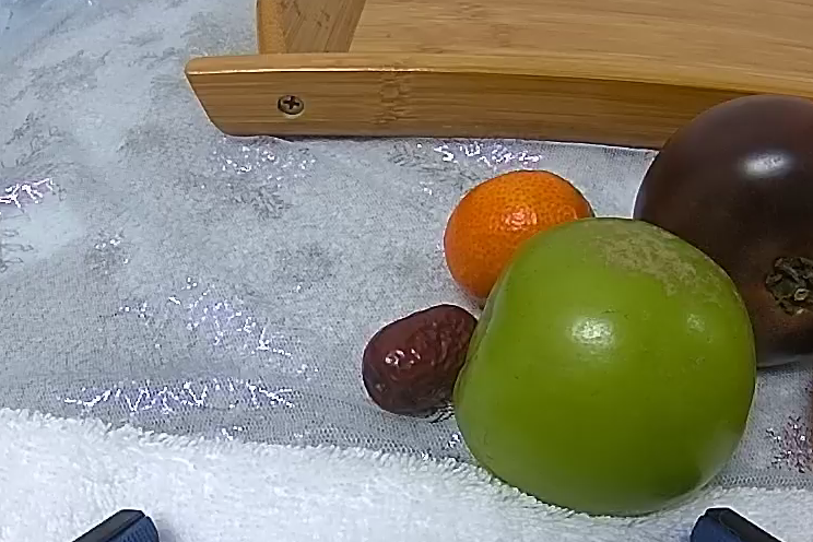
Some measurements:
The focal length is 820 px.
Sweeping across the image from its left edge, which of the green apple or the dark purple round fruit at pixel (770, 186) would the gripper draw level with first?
The green apple
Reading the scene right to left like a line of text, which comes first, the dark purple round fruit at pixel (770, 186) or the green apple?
The dark purple round fruit
